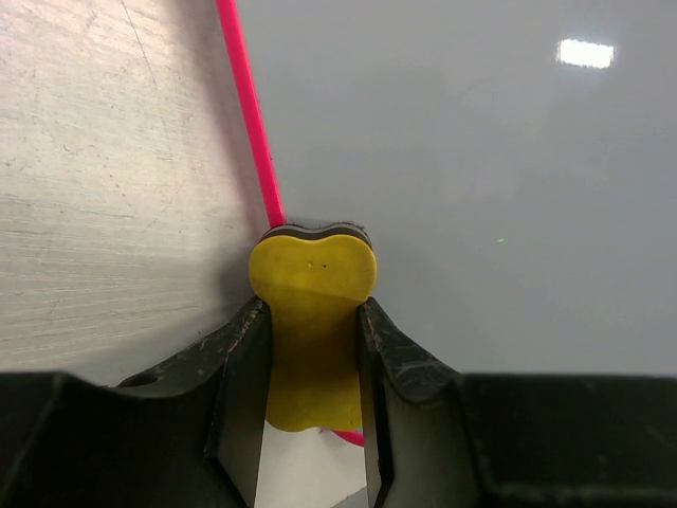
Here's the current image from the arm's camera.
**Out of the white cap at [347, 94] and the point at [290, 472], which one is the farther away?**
No white cap in this image

**please estimate depth for the point at [315, 234]
[inches] Leave out the unit.**
5.1

**Where in the image do you see a yellow eraser, and how far from the camera (in inches)?**
[312, 307], 5.2 inches

